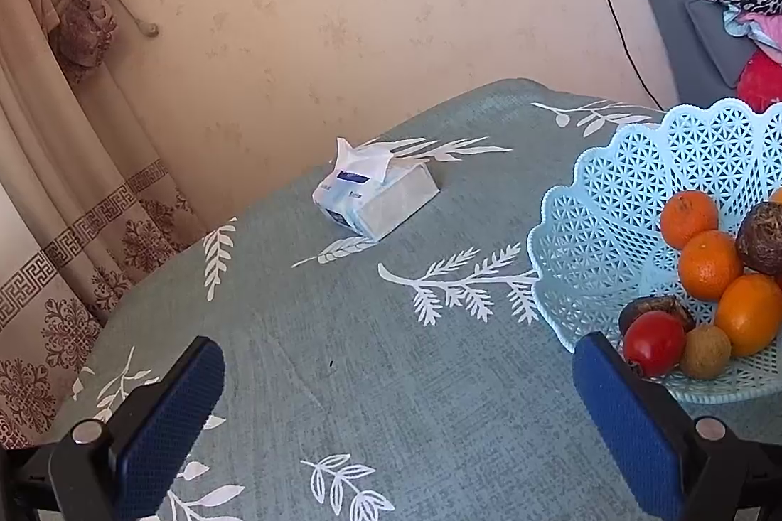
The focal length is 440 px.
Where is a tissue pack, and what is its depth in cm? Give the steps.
Location: (370, 194)
Opposite edges: (356, 231), (392, 156)
Size in the image = √((392 - 356)² + (231 - 156)²) = 83 px
Real size ≈ 8.3 cm
Depth = focal length × real size / size in the image = 440 × 8.3 / 83 = 44.0 cm
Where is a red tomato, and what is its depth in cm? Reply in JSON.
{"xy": [654, 338], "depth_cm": 15.7}
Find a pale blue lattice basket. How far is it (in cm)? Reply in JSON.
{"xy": [599, 251], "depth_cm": 25.4}
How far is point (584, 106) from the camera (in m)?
0.477
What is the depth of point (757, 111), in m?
1.014
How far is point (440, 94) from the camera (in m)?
1.260
